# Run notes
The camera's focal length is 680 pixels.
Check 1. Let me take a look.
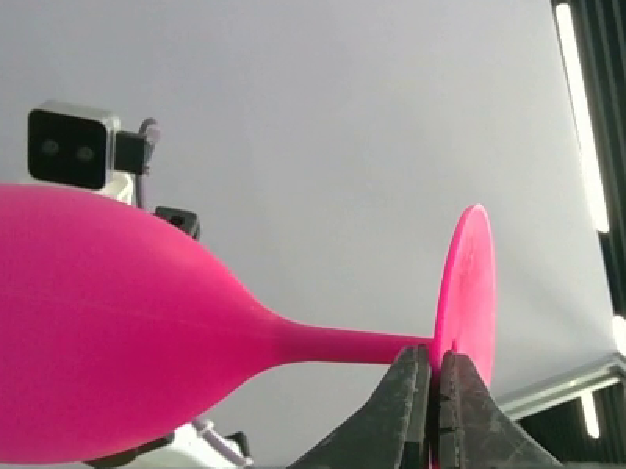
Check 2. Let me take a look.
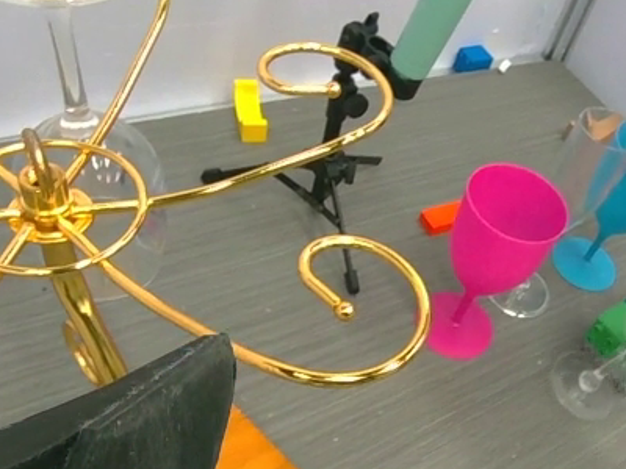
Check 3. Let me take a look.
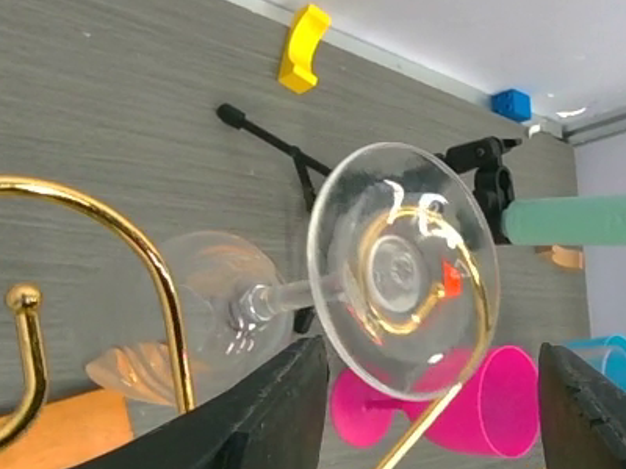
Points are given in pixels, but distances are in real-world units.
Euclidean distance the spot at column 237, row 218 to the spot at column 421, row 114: 27 centimetres
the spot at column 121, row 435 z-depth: 45 centimetres
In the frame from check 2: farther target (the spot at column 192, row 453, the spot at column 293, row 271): the spot at column 293, row 271
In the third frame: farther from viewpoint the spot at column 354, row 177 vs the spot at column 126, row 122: the spot at column 126, row 122
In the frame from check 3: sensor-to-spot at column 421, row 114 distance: 74 centimetres
